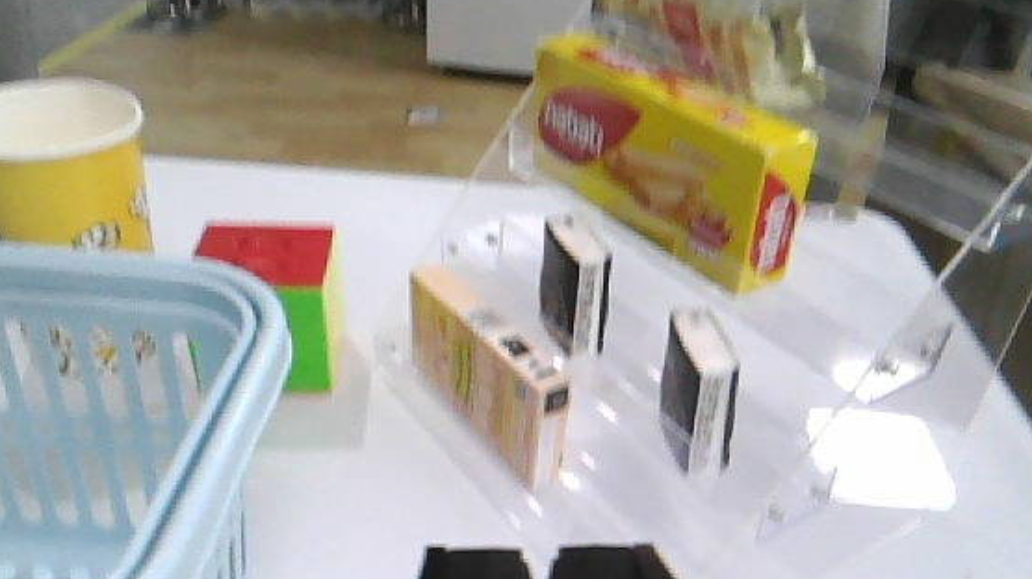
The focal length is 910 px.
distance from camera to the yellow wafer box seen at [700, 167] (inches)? The yellow wafer box seen at [700, 167] sits about 18.9 in away.
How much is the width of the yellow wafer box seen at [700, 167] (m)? Close to 0.087 m.
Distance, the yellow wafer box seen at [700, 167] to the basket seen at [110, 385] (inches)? approx 12.3 in
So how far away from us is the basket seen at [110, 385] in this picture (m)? 0.438 m or so.
